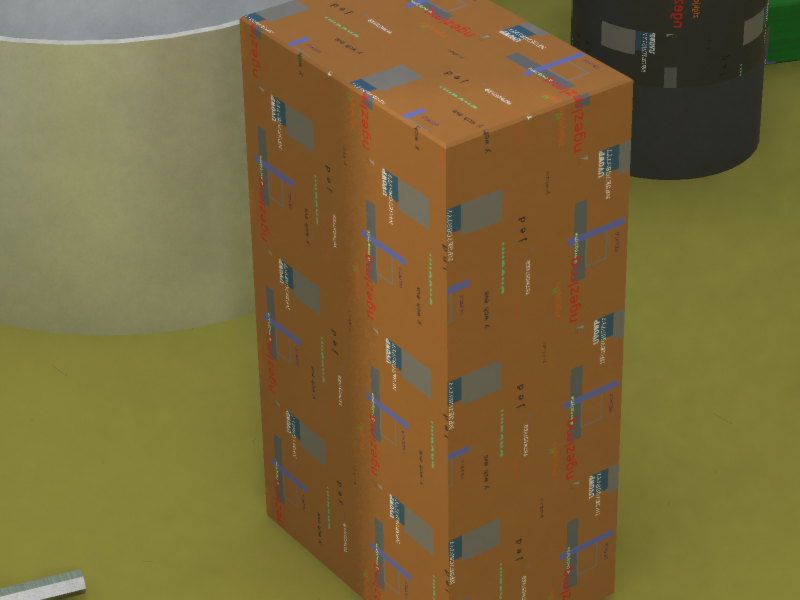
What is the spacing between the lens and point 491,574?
0.711 meters

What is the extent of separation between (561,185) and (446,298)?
4.3 cm

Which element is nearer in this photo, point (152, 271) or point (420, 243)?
point (420, 243)

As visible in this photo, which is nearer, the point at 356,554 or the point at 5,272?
the point at 356,554

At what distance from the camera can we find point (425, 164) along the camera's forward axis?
0.638m

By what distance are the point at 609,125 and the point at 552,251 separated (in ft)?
0.122

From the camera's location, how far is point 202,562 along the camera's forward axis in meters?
0.767

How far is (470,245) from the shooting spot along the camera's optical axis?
0.648 m

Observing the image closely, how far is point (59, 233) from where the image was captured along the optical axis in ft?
2.806

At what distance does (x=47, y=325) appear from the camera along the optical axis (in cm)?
87.8

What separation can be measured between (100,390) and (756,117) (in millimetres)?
291

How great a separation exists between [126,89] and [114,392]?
104 mm

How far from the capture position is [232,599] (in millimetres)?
751

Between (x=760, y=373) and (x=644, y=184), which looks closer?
(x=760, y=373)

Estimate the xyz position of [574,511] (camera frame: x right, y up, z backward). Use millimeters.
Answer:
(51, -61, -721)

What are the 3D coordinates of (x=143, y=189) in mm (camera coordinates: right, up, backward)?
(-87, 38, -846)

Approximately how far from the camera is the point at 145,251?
859mm
